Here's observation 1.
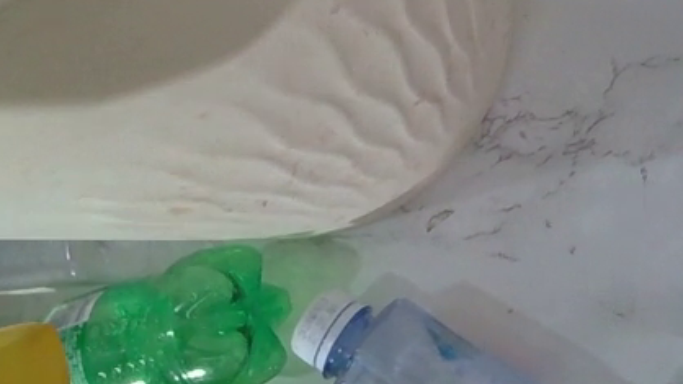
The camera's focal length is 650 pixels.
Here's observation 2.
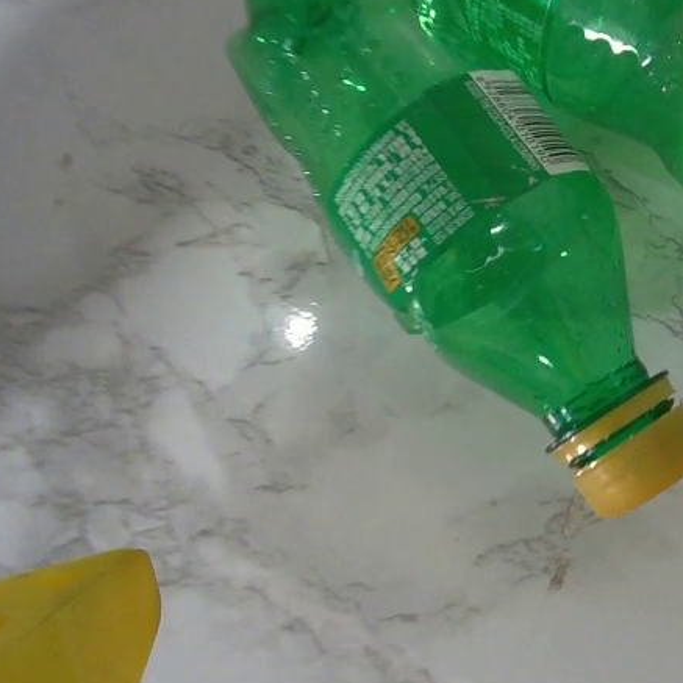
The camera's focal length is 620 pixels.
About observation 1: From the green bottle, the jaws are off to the right as seen in the photo.
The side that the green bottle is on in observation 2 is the right.
